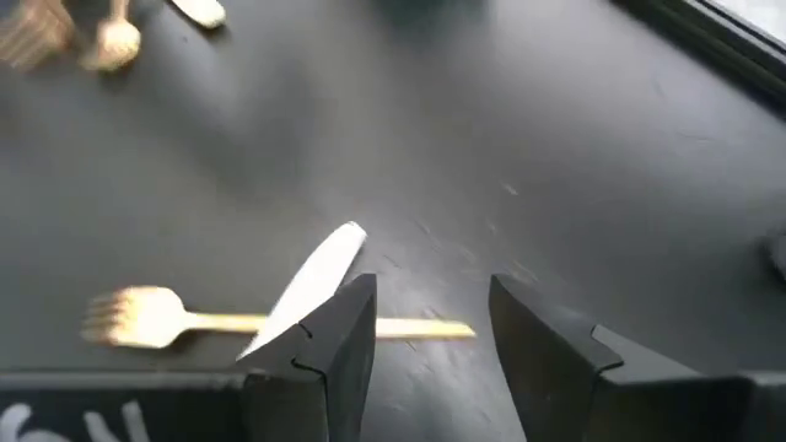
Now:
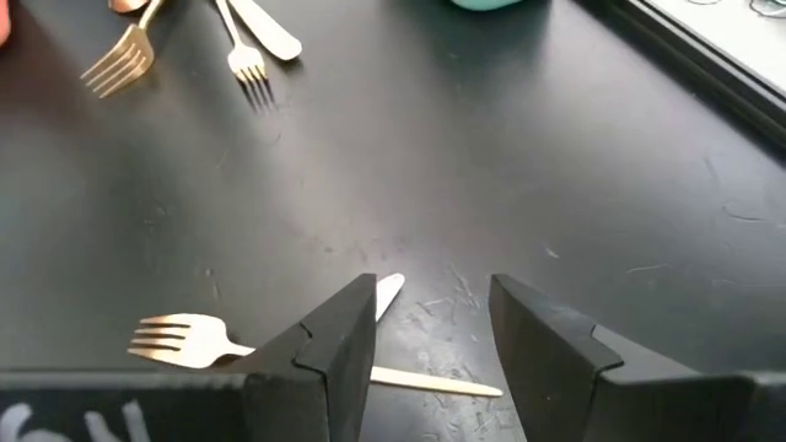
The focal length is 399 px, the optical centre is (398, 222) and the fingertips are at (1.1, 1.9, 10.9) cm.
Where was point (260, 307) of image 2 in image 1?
[216, 275]
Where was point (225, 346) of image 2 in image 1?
[186, 321]
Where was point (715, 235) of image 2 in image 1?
[669, 157]
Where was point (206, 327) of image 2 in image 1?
[159, 299]
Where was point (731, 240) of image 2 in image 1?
[684, 161]
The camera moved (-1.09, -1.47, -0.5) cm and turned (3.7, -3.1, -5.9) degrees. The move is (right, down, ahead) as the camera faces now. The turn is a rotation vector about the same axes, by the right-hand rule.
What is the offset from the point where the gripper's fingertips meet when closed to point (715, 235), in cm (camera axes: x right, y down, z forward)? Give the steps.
Same point in image 1: (669, 157)
Lens distortion: small
Corrected for the turn = (669, 157) rotated by (-3.7, 3.1, 5.9) degrees = (704, 211)
Disparity in y = 211 − 235 = -24 px
Pixels from centre = 211 − 222 = -11 px
Depth = (focal length × move down − pixels from centre × move ahead) / disparity = (399 × (-1.47) − (-11) × (-0.5)) / (-24) = (-586.53 − 5.5) / (-24) = -592.03 / (-24) = 24.7 cm
Right of the camera ≈ 19.9 cm
Down from the camera ≈ 0.8 cm
From the fingertips = (right, down, depth) − fingertips = (19.9, 0.8, 24.7) − (1.1, 1.9, 10.9) = (18.8, -1.1, 13.8) cm
If I closed now, would that point be between the fingertips? no
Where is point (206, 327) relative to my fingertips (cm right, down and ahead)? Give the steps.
Same point in image 1: (159, 299)
Lens distortion: small
Corrected for the turn = (159, 299) rotated by (-3.7, 3.1, 5.9) degrees = (177, 300)
Disparity in x = 177 − 206 = -29 px
Pixels from centre = 177 − 398 = -221 px
Depth = (focal length × move right − pixels from centre × move ahead) / disparity = (399 × (-1.09) − (-221) × (-0.5)) / (-29) = (-434.91 − 110.5) / (-29) = -545.41 / (-29) = 18.8 cm
Right of the camera = (x − centre x) × depth / focal length = (206 − 398) × 18.8 / 399 = -9.0 cm
Down from the camera = (y − centre y) × depth / focal length = (327 − 222) × 18.8 / 399 = 4.9 cm
From the fingertips = (right, down, depth) − fingertips = (-9.0, 4.9, 18.8) − (1.1, 1.9, 10.9) = (-10.1, 3.0, 7.9) cm
If I closed now, would that point be between the fingertips? no
